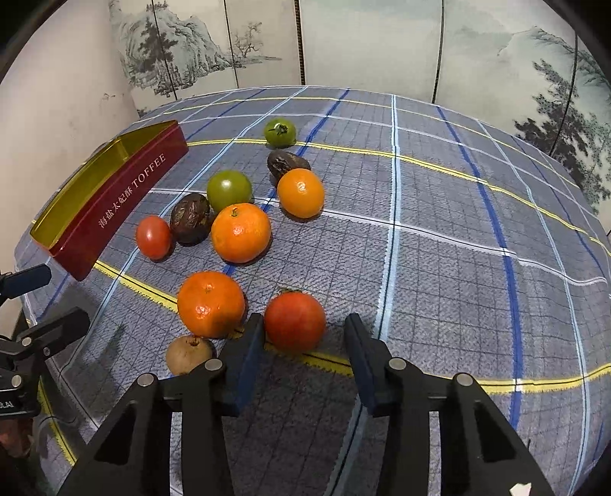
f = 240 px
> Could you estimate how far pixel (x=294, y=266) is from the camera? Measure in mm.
Maybe 155 mm.
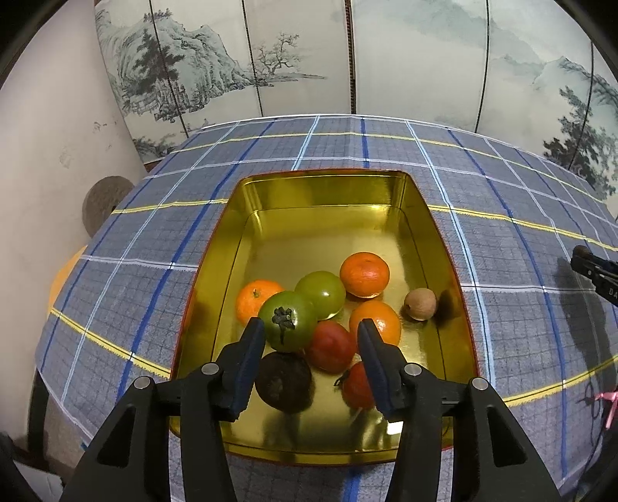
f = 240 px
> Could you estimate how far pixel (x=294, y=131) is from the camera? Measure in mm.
Maybe 428 mm.
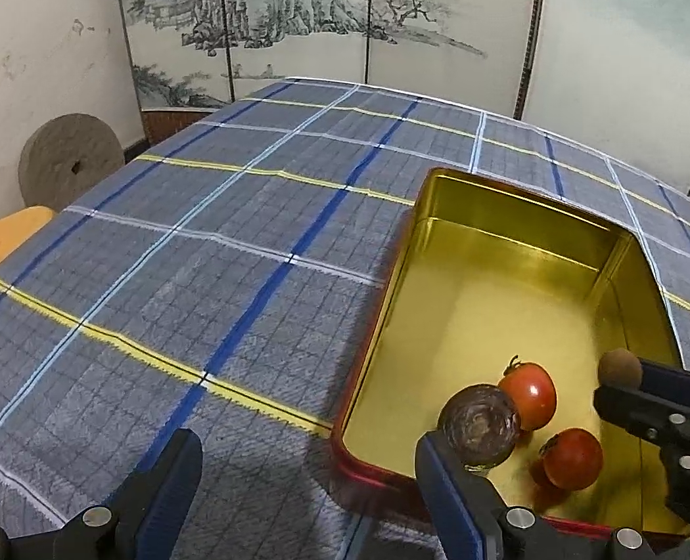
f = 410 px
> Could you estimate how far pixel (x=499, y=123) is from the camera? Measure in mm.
Maybe 549 mm.
